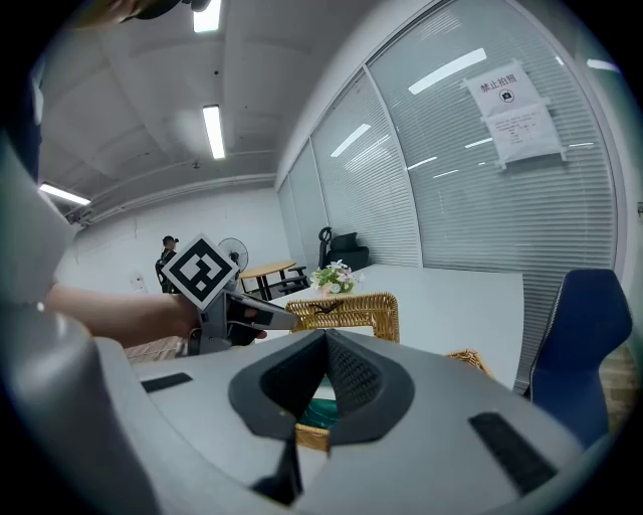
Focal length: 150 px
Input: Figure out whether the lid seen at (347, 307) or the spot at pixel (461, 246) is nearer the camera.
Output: the lid seen at (347, 307)
